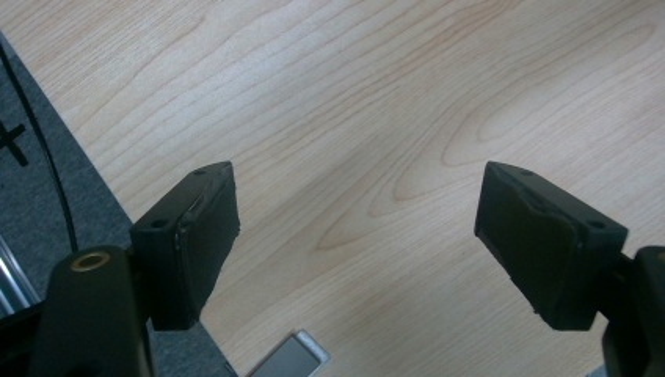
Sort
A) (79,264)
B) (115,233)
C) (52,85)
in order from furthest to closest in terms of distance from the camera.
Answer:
(115,233) > (52,85) > (79,264)

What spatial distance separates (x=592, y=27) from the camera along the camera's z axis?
0.565 ft

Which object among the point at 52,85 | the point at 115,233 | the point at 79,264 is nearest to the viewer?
the point at 79,264

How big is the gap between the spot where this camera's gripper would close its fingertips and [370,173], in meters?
0.063

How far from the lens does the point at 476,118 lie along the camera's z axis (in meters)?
0.173

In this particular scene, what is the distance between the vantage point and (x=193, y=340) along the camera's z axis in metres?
0.786

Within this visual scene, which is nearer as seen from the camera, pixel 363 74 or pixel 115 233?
pixel 363 74

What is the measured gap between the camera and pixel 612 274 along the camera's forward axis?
0.069 m

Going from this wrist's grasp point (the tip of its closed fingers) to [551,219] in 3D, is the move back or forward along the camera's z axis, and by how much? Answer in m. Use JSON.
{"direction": "back", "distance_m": 0.037}

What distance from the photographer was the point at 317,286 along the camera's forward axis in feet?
0.566

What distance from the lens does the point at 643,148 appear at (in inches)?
6.79

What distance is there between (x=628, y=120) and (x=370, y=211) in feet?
0.458

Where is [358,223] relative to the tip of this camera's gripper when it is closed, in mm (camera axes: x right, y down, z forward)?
(3, 16, 61)

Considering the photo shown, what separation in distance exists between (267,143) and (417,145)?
0.250ft

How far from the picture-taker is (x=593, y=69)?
0.172m

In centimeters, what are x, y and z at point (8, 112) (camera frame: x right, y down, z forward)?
(-76.2, -18.0, 79.5)

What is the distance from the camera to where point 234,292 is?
17.3 centimetres

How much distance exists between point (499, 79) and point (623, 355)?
142 mm

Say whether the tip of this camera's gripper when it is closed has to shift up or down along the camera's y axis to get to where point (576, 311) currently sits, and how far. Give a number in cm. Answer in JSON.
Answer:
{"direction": "down", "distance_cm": 2.5}

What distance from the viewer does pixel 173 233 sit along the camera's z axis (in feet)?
0.229

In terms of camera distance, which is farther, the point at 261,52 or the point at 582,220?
the point at 261,52

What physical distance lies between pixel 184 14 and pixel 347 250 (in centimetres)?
14.6

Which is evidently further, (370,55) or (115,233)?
(115,233)

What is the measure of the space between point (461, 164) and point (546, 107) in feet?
0.172

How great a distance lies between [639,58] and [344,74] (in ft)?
0.494

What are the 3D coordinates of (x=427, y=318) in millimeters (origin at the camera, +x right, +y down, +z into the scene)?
(48, 66, 172)

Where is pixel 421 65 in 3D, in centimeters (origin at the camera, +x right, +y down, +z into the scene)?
(4.5, -6.3, 17.2)
